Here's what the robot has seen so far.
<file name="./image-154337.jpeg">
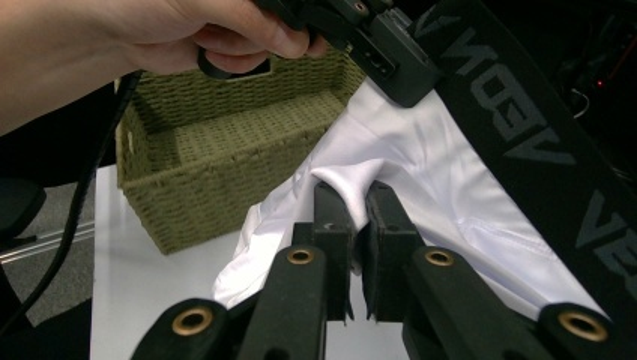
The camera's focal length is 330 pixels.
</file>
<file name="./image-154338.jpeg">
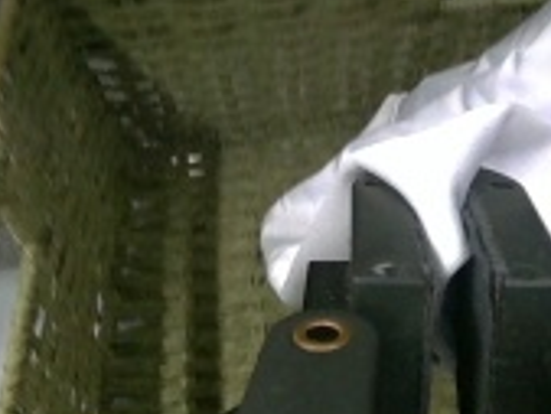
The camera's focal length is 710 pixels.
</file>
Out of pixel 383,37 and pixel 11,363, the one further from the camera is pixel 383,37.
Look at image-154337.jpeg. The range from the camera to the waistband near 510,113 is 132 mm.
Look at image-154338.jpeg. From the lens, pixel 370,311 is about 76 mm away.
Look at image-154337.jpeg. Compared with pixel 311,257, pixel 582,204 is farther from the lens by 54 mm.
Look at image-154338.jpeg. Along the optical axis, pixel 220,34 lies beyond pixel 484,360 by 204 mm.
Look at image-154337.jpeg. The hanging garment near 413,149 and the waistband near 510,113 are 40 mm apart.
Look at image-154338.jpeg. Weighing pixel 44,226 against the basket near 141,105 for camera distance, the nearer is pixel 44,226.
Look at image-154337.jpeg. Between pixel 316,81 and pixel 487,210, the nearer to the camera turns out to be pixel 487,210.
